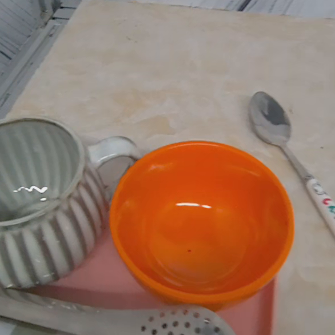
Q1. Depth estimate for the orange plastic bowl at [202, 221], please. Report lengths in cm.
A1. 27.3 cm

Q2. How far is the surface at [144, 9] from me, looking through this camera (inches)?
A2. 20.3 in

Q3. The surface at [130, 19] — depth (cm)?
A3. 49.8 cm

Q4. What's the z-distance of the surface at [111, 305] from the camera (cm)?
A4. 25.0 cm

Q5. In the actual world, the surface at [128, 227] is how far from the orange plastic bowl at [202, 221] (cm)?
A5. 5.8 cm

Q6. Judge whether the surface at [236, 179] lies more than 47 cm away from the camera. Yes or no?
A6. No

